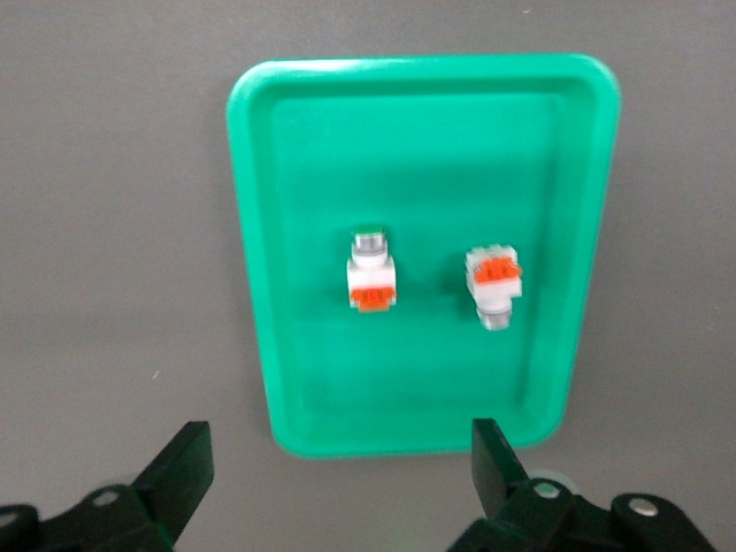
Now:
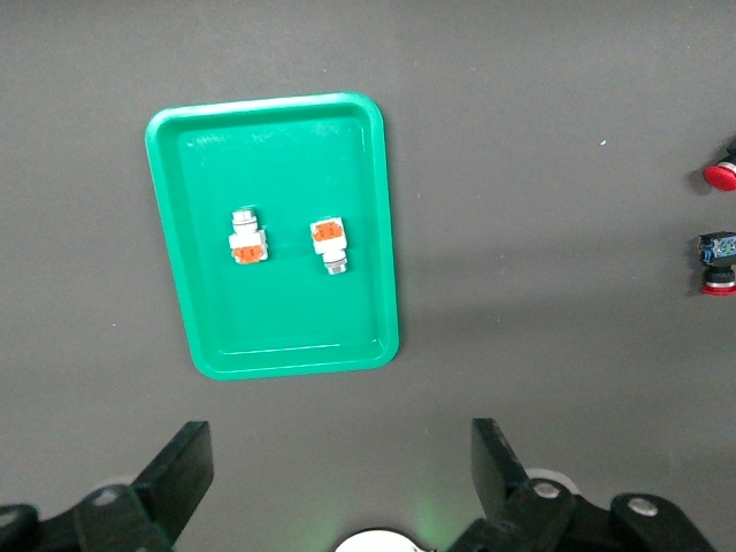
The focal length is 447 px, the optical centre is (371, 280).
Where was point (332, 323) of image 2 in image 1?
[466, 384]
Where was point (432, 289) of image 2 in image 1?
[612, 346]
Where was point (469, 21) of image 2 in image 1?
out of view
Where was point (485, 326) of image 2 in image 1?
[669, 394]
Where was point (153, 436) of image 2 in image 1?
[203, 508]
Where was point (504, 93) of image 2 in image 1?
out of view
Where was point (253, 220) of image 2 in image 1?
[384, 247]
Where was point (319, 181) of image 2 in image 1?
[484, 189]
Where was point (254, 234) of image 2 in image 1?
[385, 268]
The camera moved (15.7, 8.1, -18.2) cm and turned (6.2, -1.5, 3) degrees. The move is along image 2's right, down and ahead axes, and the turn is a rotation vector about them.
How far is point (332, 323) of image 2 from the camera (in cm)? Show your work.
In image 1: (466, 384)
Lens distortion: small
Without the rotation = (466, 384) rotated by (-6.2, 1.5, -3) degrees = (488, 432)
Shift in x = 488 − 332 = 156 px
Pixels from centre = 488 − 371 = 117 px
Depth = (focal length × move right − pixels from centre × move ahead) ÷ shift = (447 × 15.7 − 117 × (-18.2)) ÷ 156 = (7017.9 − (-2129.4)) ÷ 156 = 9147.3 ÷ 156 = 58.6 cm
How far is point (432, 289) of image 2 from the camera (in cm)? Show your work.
In image 1: (612, 346)
Lens distortion: small
Without the rotation = (612, 346) rotated by (-6.2, 1.5, -3) degrees = (637, 384)
Shift in x = 637 − 432 = 205 px
Pixels from centre = 637 − 371 = 266 px
Depth = (focal length × move right − pixels from centre × move ahead) ÷ shift = (447 × 15.7 − 266 × (-18.2)) ÷ 205 = (7017.9 − (-4841.2)) ÷ 205 = 11859.1 ÷ 205 = 57.8 cm
